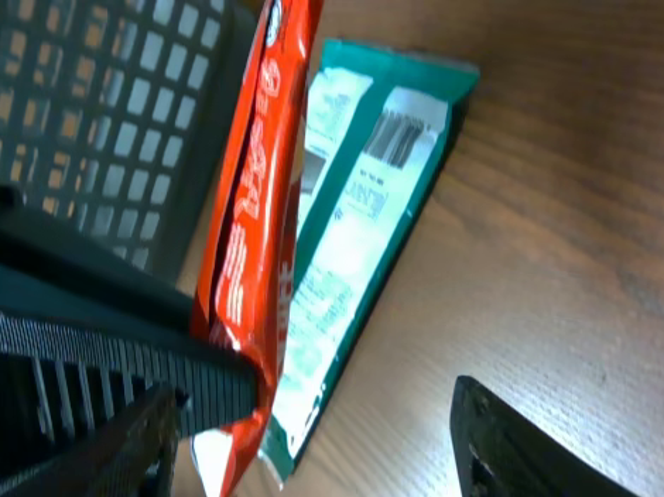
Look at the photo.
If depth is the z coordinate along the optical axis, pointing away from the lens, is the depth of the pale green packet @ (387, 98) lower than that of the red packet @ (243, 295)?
No.
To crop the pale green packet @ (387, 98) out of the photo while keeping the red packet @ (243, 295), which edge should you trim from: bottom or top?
Top.
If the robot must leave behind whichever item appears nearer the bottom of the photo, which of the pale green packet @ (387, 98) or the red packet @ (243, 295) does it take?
The pale green packet.
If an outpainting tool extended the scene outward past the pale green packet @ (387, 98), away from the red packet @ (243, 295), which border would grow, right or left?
Right.
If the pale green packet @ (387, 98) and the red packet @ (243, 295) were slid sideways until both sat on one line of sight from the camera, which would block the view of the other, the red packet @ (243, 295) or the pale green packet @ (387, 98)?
The red packet.
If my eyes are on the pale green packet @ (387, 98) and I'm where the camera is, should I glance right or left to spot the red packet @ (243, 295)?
Left.
